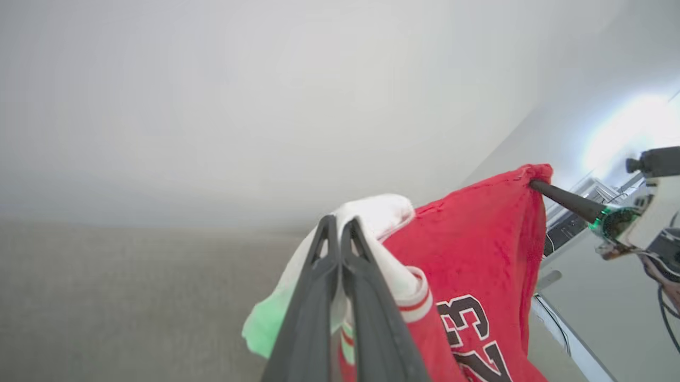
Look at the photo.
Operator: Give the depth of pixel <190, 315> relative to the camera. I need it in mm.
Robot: 218 millimeters.
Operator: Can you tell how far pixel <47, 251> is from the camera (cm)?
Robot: 20.3 centimeters.
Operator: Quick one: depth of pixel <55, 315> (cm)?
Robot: 17.5 centimeters.
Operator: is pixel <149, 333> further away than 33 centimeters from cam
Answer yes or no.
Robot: No.
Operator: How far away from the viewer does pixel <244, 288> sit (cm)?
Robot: 26.0 centimeters.
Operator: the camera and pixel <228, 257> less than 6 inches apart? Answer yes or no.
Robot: No.
